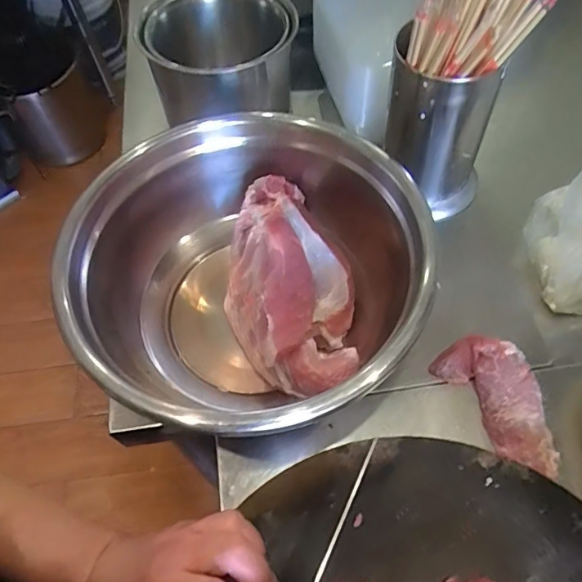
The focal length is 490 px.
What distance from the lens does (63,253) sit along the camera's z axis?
14.09 inches

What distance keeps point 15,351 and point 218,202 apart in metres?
0.978

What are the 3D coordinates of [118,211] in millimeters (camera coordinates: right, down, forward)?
(-153, -71, 438)

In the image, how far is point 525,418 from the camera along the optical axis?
39.8 cm

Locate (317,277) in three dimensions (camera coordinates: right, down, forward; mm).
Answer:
(22, -11, 410)

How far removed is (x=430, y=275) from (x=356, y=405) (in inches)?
5.33

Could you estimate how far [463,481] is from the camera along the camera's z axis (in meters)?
0.351

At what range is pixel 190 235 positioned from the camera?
1.627 feet

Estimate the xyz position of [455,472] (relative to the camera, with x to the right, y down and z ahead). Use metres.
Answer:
(0.118, 0.130, 0.354)

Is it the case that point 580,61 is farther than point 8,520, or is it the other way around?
point 580,61

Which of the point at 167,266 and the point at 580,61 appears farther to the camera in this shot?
the point at 580,61

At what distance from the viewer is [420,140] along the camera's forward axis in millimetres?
482

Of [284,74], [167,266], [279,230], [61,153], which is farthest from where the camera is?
[61,153]

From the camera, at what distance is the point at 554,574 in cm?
31.8

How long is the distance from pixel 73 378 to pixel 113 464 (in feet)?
0.880

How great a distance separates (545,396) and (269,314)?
253 millimetres

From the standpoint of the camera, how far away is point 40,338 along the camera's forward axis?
124.4 centimetres

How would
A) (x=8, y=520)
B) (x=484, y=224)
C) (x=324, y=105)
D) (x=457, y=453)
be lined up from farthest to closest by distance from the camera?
1. (x=484, y=224)
2. (x=324, y=105)
3. (x=457, y=453)
4. (x=8, y=520)

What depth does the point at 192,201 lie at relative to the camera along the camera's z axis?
18.89 inches

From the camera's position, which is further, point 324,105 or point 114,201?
point 324,105

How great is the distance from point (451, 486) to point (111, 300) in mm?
351

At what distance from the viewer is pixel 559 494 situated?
344 millimetres

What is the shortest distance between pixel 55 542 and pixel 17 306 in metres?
1.108
